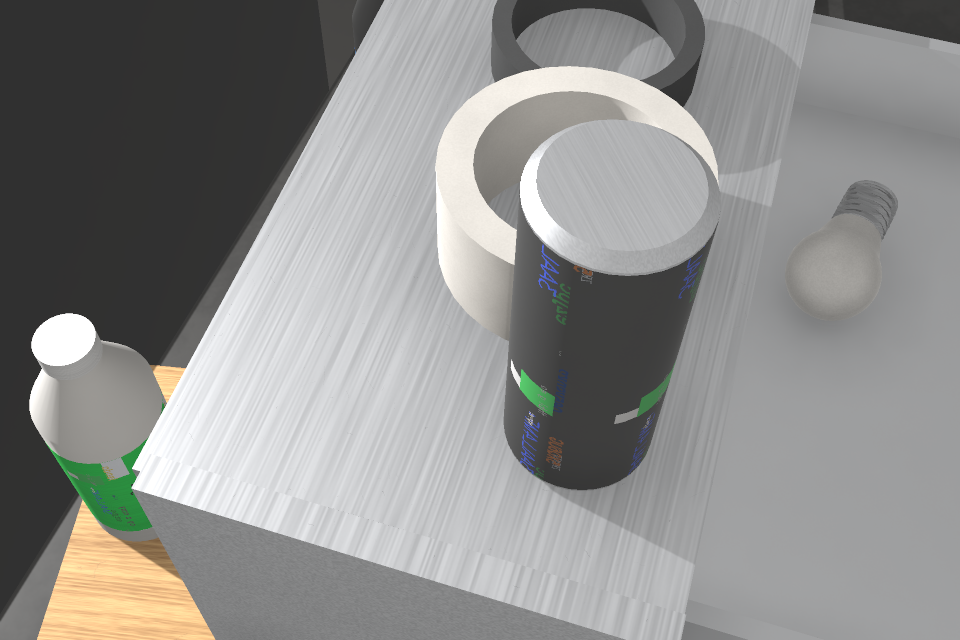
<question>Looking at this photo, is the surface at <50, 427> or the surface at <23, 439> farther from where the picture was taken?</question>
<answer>The surface at <23, 439></answer>
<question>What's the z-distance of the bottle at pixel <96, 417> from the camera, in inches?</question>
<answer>~21.8 inches</answer>
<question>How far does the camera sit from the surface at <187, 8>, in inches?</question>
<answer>~48.5 inches</answer>
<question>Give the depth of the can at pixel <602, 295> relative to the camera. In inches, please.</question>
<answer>~11.4 inches</answer>
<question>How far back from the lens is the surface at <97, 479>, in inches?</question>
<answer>~23.2 inches</answer>
